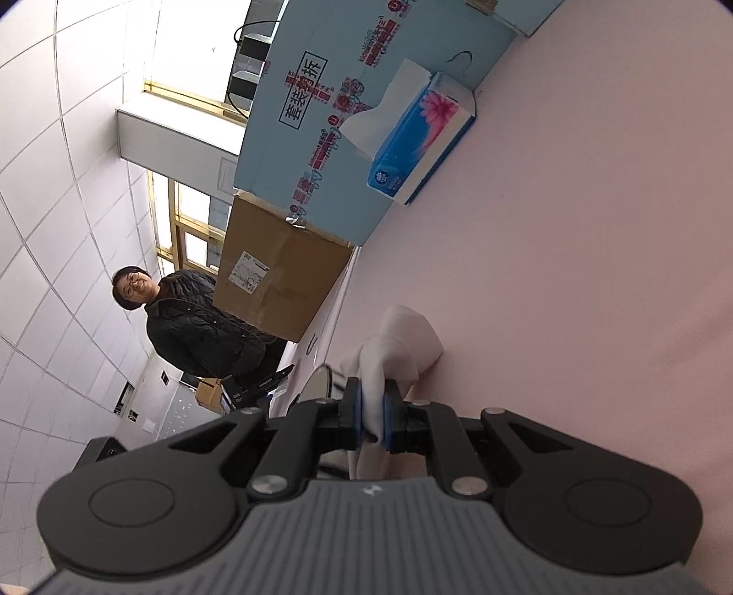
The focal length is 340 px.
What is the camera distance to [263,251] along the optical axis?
2.432 feet

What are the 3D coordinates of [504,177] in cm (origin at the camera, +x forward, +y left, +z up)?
(20.3, -9.0, 8.4)

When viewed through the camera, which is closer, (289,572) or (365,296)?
(289,572)

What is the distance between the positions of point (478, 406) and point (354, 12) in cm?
45.0

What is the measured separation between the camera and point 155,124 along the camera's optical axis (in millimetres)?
1857

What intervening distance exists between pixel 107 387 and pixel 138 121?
3249mm

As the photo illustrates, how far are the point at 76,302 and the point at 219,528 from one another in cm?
341.7

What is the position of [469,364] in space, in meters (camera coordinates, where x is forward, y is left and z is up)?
(0.157, -0.048, -0.029)

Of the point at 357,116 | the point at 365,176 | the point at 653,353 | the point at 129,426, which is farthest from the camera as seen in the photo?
the point at 129,426

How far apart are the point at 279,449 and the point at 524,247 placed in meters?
0.14

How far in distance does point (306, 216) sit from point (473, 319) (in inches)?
19.57

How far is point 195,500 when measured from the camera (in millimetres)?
47

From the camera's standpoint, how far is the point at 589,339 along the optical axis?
0.311 ft

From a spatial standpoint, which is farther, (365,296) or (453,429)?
(365,296)

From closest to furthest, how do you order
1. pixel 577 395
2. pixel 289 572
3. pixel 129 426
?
pixel 289 572 < pixel 577 395 < pixel 129 426

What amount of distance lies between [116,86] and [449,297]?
282.0cm

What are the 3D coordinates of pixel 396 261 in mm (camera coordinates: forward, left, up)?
(360, -29, 45)

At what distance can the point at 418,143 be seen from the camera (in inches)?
13.60

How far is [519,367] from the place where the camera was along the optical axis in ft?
0.40

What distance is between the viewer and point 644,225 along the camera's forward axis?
8.5cm

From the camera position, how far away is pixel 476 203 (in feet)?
0.75

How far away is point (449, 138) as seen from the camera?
0.33m

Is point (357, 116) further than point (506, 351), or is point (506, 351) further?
point (357, 116)
